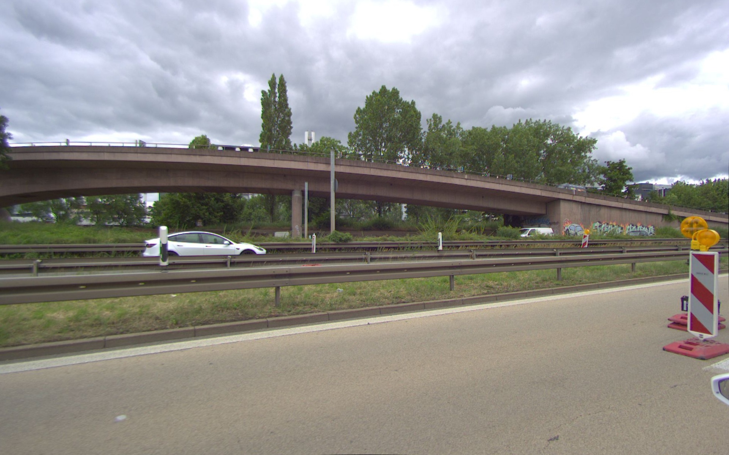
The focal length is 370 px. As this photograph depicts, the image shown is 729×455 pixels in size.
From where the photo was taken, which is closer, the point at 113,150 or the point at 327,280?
the point at 327,280

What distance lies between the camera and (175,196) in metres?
46.8

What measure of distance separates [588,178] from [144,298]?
78.3 meters

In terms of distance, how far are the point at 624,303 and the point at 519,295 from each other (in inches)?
80.6

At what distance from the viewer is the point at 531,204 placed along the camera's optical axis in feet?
151

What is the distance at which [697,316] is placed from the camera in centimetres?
494

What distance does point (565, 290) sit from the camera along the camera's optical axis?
9.18 metres

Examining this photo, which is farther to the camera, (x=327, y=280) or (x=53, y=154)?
(x=53, y=154)

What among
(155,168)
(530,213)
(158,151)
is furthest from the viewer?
(530,213)

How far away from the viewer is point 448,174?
38.6 meters

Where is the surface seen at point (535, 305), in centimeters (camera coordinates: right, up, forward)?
(334, -143, 741)

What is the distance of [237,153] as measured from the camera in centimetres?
3343

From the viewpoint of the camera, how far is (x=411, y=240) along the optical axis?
22.7 metres

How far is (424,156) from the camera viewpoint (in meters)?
59.7

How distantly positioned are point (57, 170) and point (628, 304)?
46.1 m

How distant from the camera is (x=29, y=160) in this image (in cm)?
3558

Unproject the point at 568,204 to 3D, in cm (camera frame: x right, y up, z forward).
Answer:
(2458, 301, 4563)

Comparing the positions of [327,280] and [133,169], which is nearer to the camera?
[327,280]

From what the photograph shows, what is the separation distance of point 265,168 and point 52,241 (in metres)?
21.2

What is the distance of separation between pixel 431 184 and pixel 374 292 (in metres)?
34.2

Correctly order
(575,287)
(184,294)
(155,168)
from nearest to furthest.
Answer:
1. (184,294)
2. (575,287)
3. (155,168)

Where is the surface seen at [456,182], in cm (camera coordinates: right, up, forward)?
(945, 491, 3982)

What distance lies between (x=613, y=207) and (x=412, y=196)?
1134 inches
